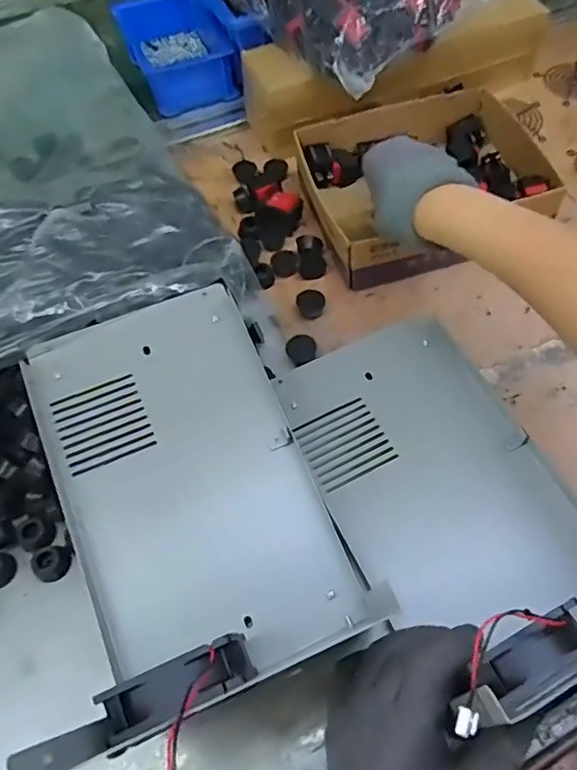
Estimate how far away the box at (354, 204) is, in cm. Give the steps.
Edges: (311, 213), (541, 150)
Physical span: about 22.5 cm
Apparent span = sqrt((541 - 311)^2 + (213 - 150)^2) = 238 px
Focal length: about 580 px
Depth = focal length * physical span / apparent span = 580 * 22.5 / 238 = 54.8 cm
